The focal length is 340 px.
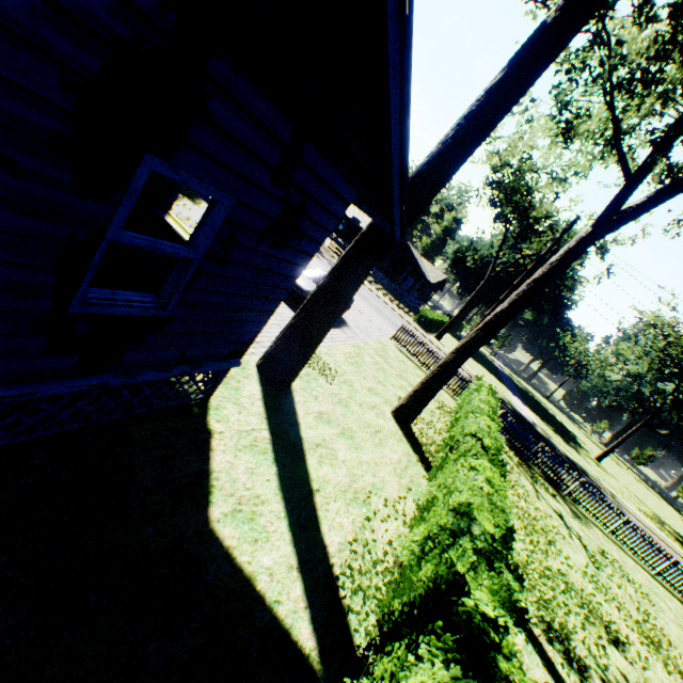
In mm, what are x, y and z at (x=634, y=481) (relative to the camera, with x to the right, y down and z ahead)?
(47930, 22961, 55875)

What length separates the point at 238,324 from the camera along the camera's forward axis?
531 centimetres

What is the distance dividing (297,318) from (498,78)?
611 cm

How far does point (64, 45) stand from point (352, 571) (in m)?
6.45

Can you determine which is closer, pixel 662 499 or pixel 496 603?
pixel 496 603

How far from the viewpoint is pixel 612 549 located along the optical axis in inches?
620

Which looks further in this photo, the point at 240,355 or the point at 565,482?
the point at 565,482

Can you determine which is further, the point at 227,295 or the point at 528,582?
the point at 528,582

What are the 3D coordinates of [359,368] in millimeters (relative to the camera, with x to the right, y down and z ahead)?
(684, 1058, 13273)

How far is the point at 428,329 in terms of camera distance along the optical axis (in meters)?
40.8

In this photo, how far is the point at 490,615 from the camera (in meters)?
3.93

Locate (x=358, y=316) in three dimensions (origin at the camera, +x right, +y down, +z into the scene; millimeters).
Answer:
(1013, -1535, 20906)

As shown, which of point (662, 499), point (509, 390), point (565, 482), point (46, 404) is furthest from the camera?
point (662, 499)

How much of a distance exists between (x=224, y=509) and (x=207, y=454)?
95 cm

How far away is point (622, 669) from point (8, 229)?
44.8ft

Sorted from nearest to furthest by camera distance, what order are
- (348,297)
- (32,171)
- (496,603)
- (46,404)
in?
(32,171), (46,404), (496,603), (348,297)

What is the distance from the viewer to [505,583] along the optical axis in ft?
15.0

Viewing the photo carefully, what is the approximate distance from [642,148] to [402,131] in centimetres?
955

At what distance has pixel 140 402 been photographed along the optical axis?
534 centimetres

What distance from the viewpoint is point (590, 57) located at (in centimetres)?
780

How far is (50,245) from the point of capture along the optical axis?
2.60 m

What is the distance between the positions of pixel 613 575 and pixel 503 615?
13.4m

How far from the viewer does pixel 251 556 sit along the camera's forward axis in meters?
4.50
